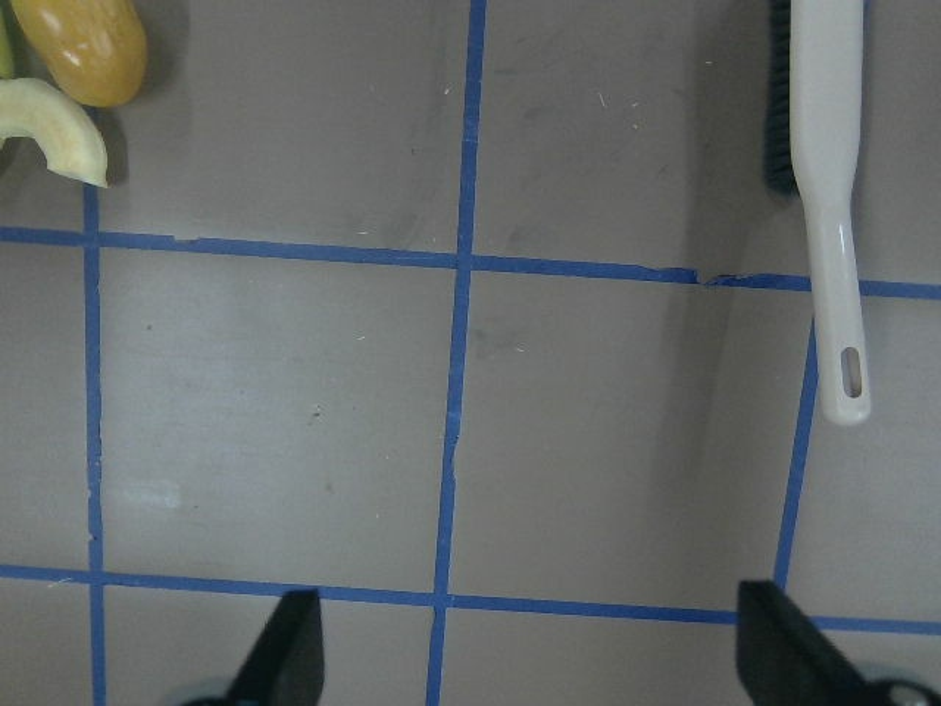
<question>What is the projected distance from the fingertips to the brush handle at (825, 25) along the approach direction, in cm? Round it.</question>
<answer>about 24 centimetres</answer>
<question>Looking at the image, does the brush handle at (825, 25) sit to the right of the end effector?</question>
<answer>yes</answer>
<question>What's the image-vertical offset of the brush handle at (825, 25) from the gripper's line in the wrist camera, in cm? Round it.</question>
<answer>up 22 centimetres</answer>
